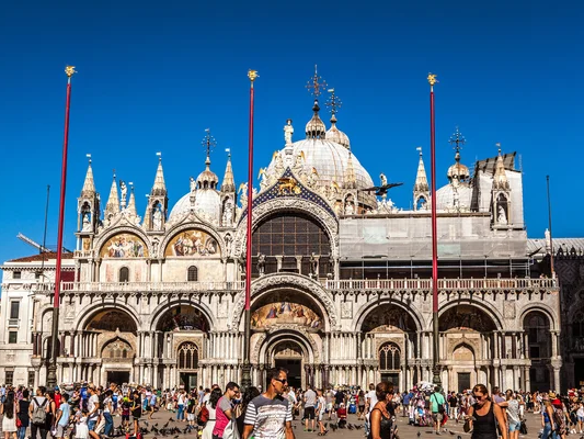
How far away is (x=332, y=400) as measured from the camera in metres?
41.4

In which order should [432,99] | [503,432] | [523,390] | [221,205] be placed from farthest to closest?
[221,205] > [523,390] > [432,99] > [503,432]

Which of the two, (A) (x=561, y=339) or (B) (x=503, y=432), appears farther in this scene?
(A) (x=561, y=339)

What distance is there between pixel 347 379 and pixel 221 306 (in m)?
8.51

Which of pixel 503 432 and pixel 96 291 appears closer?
pixel 503 432

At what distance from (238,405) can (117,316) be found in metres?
36.5

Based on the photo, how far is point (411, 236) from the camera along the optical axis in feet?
171

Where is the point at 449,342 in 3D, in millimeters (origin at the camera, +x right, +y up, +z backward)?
(9219, -7203, -50050)

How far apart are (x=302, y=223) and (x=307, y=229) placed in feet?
1.64

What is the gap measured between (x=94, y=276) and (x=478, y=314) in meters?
23.7

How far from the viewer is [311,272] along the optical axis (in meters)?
52.2

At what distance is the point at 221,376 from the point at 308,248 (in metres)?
9.56

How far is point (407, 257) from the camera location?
5166cm

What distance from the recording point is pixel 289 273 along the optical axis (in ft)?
163

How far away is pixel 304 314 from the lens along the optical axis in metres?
51.1

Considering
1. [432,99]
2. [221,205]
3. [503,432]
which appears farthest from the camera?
[221,205]

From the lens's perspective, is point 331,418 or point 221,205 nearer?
point 331,418

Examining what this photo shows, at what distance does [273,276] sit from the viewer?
49.6m

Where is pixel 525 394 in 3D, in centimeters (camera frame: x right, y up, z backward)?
(1228, -920, -4506)

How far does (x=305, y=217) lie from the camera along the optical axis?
53308mm

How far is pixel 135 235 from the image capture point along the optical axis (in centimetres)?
5424

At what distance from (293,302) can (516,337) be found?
1303 cm

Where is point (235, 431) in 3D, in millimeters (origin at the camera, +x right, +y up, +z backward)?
(-840, -3126, -12656)
